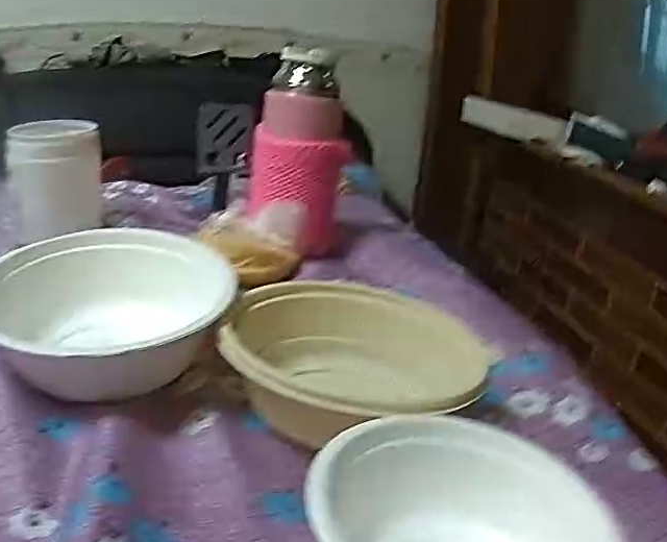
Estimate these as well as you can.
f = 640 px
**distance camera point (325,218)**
Around 564 mm

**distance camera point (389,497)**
Around 260 mm

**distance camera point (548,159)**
Around 1236 mm

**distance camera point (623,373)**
Around 992 mm

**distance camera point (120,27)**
Around 1618 mm

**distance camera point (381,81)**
Around 1926 mm

